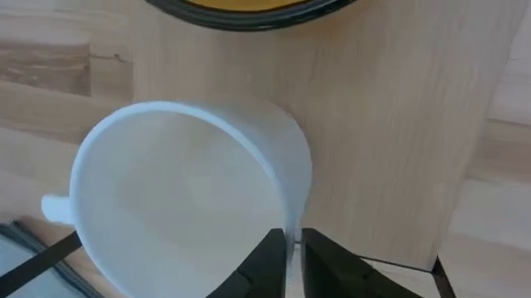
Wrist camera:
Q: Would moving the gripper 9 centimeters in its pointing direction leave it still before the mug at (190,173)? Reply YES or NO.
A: NO
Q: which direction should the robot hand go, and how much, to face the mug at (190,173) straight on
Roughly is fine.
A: The offset is 4 centimeters left and 0 centimeters up.
